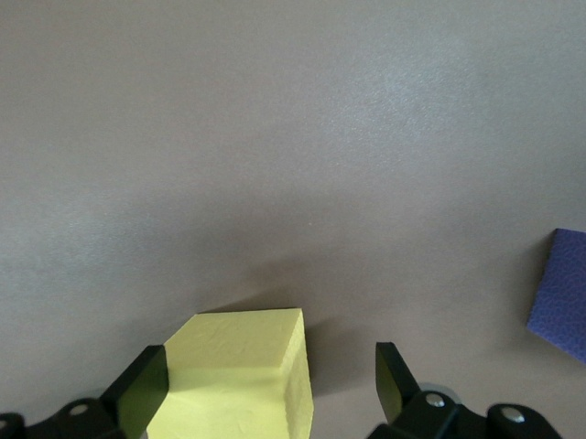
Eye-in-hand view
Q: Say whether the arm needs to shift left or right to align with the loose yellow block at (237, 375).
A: Left
